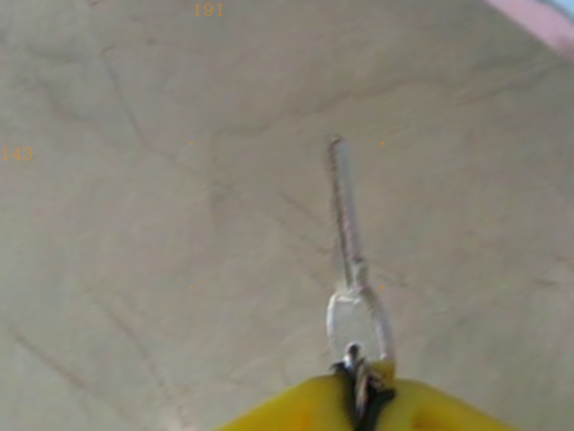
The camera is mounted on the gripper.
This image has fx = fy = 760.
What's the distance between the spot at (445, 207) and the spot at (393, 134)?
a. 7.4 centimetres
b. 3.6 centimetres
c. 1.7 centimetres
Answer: c. 1.7 centimetres
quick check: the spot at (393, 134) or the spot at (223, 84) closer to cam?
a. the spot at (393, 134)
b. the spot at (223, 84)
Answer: a. the spot at (393, 134)
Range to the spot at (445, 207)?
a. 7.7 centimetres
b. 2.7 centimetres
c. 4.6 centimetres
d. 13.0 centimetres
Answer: d. 13.0 centimetres
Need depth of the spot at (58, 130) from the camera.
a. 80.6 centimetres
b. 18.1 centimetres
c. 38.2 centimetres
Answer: b. 18.1 centimetres
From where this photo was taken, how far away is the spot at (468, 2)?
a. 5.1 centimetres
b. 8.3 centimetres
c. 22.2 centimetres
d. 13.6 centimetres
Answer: d. 13.6 centimetres
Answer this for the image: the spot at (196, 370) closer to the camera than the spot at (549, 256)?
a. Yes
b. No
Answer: b. No
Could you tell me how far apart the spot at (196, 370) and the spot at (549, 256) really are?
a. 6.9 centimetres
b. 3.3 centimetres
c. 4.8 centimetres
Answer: a. 6.9 centimetres
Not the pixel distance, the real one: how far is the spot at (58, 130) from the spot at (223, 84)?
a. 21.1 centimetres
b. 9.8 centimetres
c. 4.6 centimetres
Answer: c. 4.6 centimetres
